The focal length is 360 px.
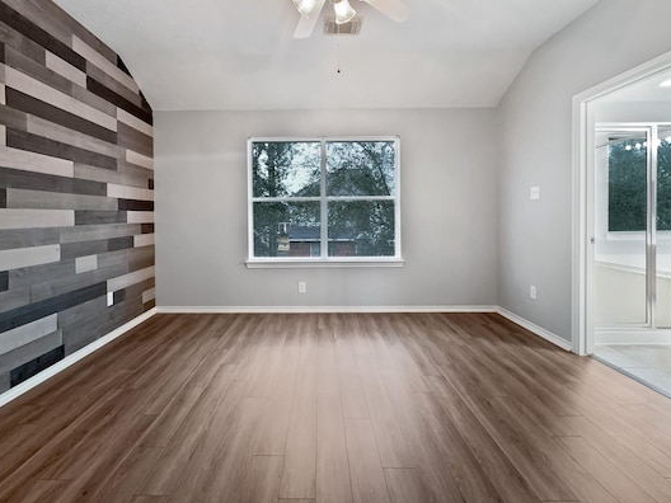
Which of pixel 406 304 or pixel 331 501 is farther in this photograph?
pixel 406 304

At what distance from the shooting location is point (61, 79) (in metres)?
2.55

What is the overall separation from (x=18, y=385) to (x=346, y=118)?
385cm

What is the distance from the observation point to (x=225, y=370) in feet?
8.85

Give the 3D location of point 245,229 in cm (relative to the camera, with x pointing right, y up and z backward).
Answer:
(-110, 28, -427)

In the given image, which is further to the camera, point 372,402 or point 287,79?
point 287,79

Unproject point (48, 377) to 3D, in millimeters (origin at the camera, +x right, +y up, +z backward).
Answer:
(-2061, -902, -2506)

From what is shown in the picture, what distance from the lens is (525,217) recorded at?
149 inches

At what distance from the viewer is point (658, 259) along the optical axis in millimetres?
3482

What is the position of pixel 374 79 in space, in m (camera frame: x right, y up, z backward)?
(0.42, 1.90, -3.84)

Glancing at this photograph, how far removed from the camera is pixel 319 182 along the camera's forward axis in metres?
4.37

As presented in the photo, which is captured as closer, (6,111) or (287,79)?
(6,111)

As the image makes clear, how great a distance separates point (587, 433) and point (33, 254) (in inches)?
138

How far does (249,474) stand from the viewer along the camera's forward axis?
160cm

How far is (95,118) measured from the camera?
9.80 feet

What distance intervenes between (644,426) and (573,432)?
0.42 metres

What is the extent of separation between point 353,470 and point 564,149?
10.0 feet

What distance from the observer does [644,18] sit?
7.54ft

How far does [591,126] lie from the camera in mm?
2936

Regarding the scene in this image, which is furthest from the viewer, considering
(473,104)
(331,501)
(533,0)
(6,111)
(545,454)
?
(473,104)

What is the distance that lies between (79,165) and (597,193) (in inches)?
181

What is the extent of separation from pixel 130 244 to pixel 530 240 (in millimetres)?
4115

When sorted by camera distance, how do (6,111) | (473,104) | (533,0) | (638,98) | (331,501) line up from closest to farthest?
(331,501) < (6,111) < (533,0) < (638,98) < (473,104)
